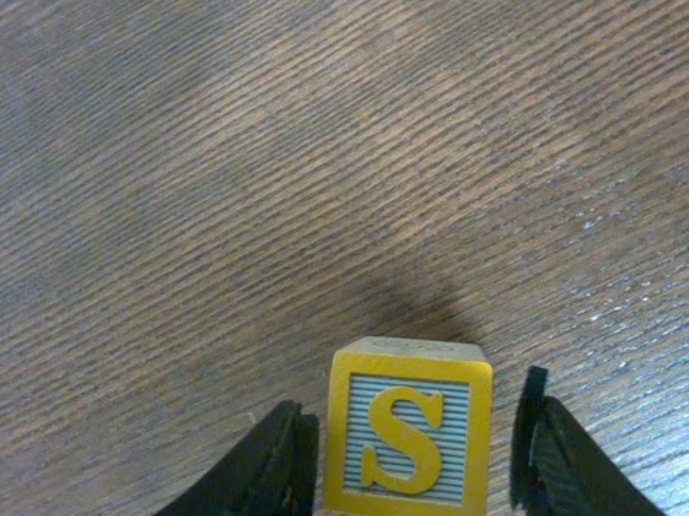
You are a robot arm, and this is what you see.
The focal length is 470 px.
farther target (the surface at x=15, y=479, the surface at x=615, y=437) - The surface at x=15, y=479.
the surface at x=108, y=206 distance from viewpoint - 0.141 meters.
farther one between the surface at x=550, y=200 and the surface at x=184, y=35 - The surface at x=184, y=35.
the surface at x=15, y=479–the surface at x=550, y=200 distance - 0.166 meters.
